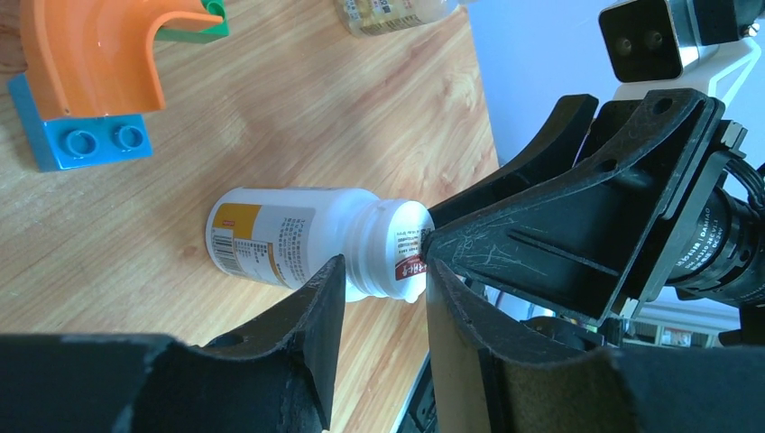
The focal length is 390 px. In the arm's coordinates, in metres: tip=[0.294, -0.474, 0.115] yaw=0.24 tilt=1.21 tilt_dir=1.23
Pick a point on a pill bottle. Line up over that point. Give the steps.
Pill bottle: pixel (277, 230)
Spot straight below the gripper: (381, 265)
Error right in the image: about -0.011 m
Error up in the image: about 0.013 m
Image right, in the arm's axes = (cos(yaw), sin(yaw)) = (cos(0.24), sin(0.24)) = (0.971, 0.238)
Image up, in the arm's axes = (-sin(yaw), cos(yaw)) = (-0.238, 0.971)
Move = error right * image right + error up * image up = -0.011 * (0.971, 0.238) + 0.013 * (-0.238, 0.971) = (-0.014, 0.010) m
New position = tip + move = (0.294, -0.474) + (-0.014, 0.010) = (0.280, -0.464) m
Length of the move = sqrt((-0.014)^2 + 0.010^2) = 0.017 m
Lined up before the move (within 0.02 m)? 0.017 < 0.02, so yes
